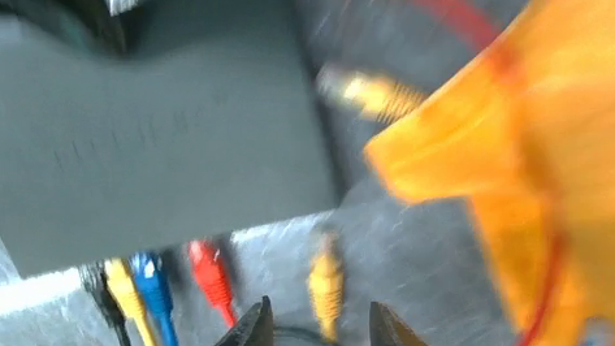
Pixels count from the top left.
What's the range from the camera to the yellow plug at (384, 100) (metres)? About 0.209 m
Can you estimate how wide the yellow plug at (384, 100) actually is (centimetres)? About 1.7 cm
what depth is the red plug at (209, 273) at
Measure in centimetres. About 23.8 cm
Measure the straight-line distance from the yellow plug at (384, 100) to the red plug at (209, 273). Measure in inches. About 4.4 in
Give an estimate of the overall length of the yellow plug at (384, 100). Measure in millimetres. About 44 mm
